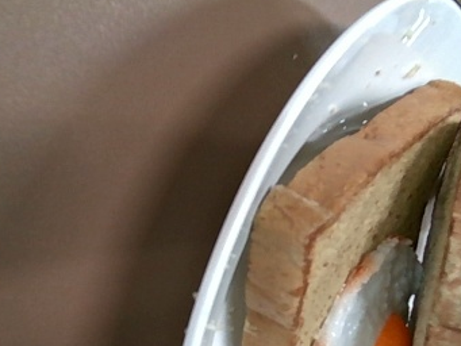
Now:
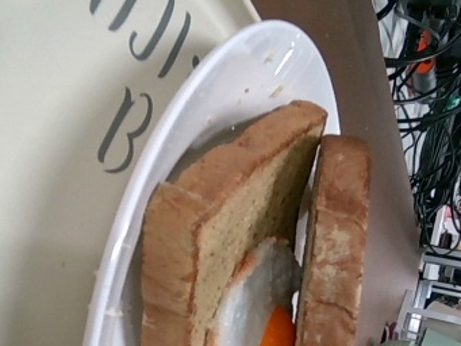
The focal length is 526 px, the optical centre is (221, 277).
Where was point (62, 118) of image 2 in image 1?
out of view
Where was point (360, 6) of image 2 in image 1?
out of view
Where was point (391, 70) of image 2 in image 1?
out of view
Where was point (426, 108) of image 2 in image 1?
out of view
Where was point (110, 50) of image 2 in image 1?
out of view
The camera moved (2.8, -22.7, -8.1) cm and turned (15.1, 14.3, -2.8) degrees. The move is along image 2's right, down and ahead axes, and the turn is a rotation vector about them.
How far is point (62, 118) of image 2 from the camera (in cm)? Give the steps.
Same point in image 1: out of view, so can't triangulate
Estimated depth ≈ 14.3 cm
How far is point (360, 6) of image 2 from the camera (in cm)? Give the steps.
Same point in image 1: out of view, so can't triangulate
Estimated depth ≈ 38.9 cm
